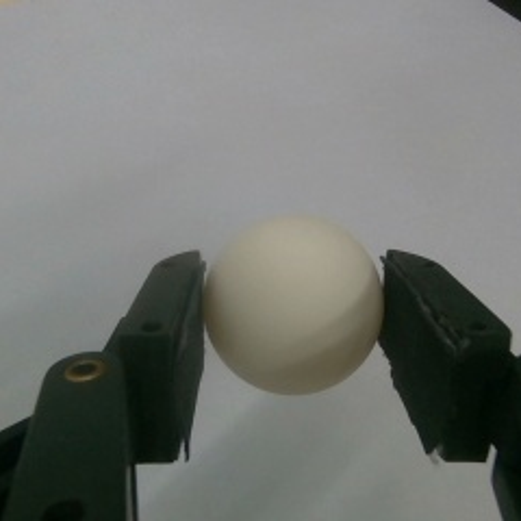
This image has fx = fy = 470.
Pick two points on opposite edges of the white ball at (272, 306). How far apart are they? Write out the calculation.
Actual size ≈ 3.5 cm
Opposite edges: (205, 306), (380, 306)
Size in pixels = 380 - 205 = 175 px
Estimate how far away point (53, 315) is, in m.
0.193
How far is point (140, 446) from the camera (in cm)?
7.5
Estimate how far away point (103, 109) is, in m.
0.266
